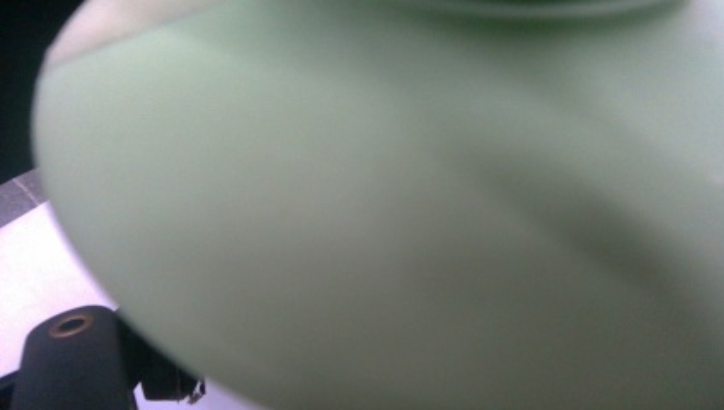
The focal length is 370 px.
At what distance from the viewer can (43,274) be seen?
12.25 inches

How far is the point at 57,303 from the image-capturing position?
29.6 cm

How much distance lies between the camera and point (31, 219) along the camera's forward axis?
1.135 feet

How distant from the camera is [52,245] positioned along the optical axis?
1.080 feet
